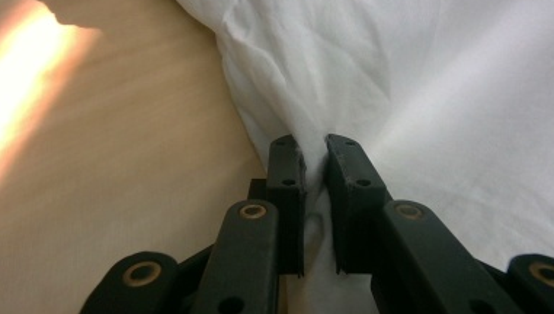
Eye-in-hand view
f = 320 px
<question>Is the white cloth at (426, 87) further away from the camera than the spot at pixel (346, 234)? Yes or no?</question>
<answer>Yes</answer>
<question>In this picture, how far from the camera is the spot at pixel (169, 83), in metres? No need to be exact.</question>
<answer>0.13 m</answer>
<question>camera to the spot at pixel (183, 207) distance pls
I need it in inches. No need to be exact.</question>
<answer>4 in</answer>
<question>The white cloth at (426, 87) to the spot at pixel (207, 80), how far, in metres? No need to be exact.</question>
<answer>0.09 m</answer>
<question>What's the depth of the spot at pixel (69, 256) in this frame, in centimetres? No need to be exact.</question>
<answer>10 cm</answer>
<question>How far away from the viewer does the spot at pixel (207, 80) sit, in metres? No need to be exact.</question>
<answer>0.12 m</answer>
